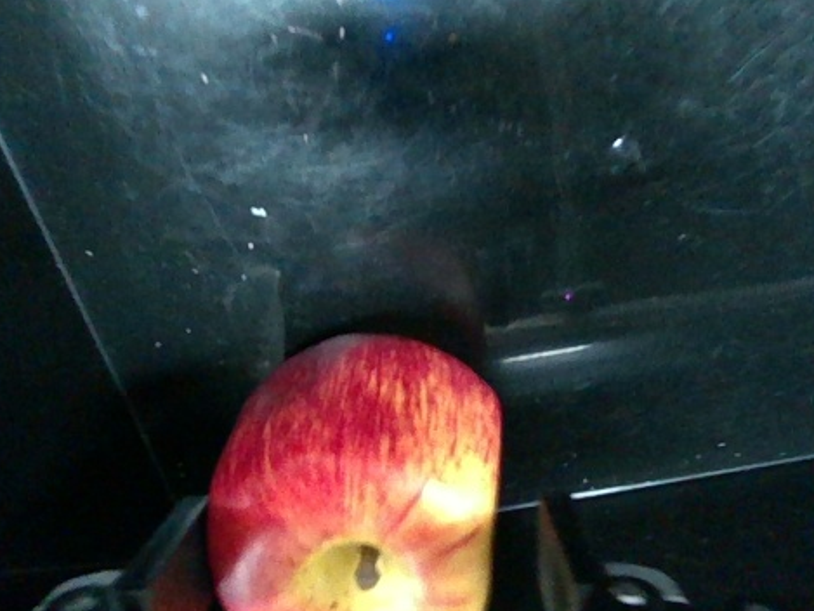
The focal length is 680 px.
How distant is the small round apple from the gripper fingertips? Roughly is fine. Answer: approximately 3 cm
